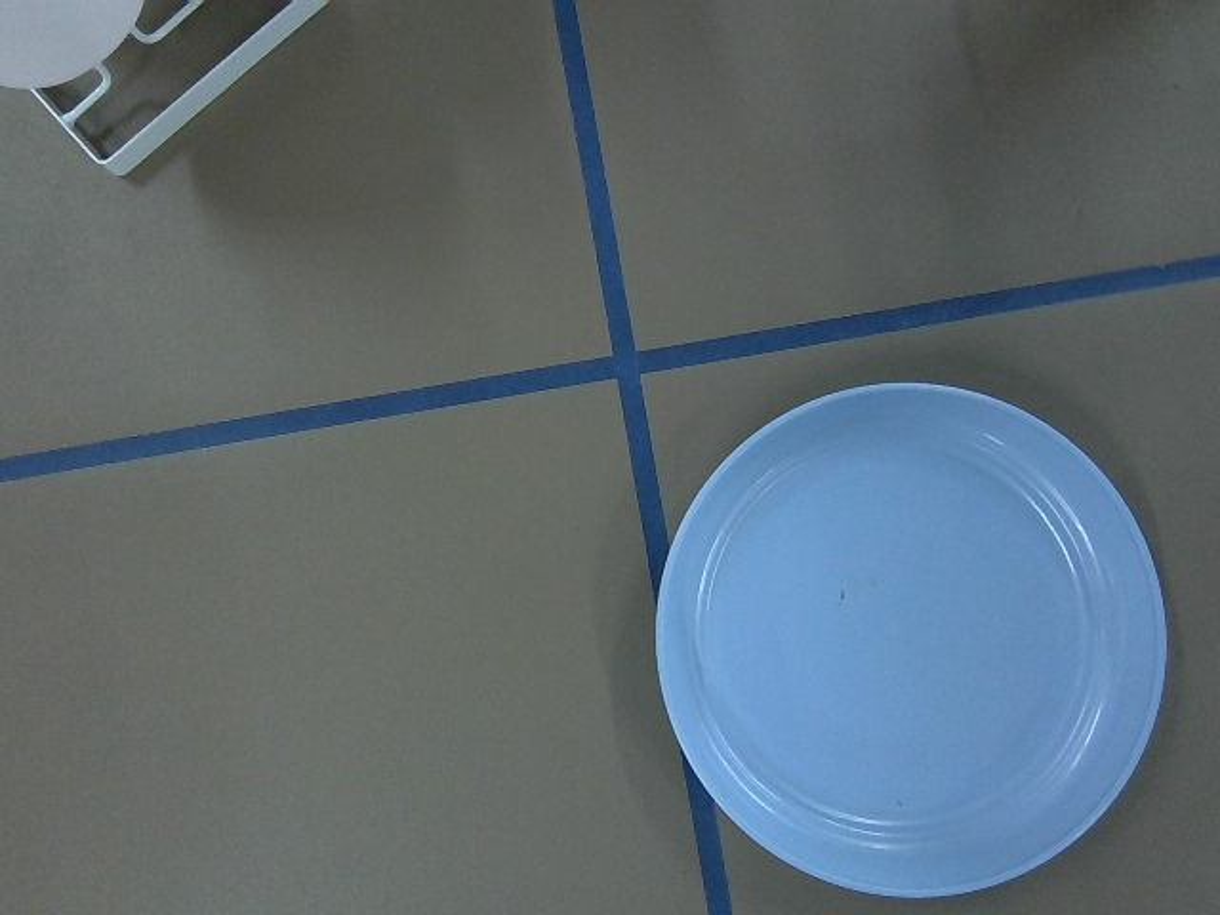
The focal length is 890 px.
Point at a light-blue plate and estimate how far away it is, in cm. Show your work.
Pixel: (912, 639)
Opposite edges: (656, 641), (1167, 641)
Size in pixels = 1167 − 656 = 511 px
Actual size ≈ 21.2 cm
Depth = focal length × actual size ÷ size in pixels = 890 × 21.2 ÷ 511 = 36.9 cm
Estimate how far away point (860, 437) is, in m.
0.374
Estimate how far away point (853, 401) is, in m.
0.366
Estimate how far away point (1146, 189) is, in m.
0.387
